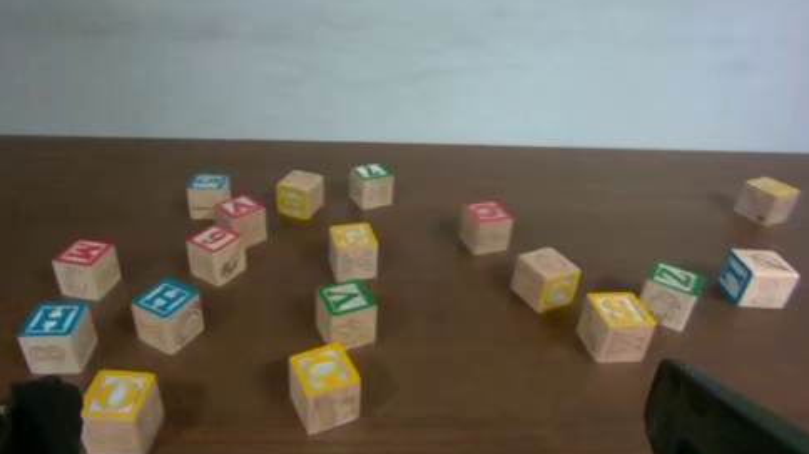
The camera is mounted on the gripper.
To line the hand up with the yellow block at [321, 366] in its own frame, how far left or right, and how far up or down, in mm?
Aligning the claw with the yellow block at [321, 366] in the tool frame takes 12 mm left and 131 mm down.
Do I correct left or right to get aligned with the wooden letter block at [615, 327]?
I'm going with right.
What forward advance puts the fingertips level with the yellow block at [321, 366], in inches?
6.1 in along the approach axis.
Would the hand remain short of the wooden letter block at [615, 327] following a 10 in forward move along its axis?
no
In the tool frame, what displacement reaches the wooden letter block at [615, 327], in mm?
You'd move 161 mm right, 132 mm down and 188 mm forward.
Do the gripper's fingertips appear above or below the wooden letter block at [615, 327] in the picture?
The gripper's fingertips appear below the wooden letter block at [615, 327] in the picture.
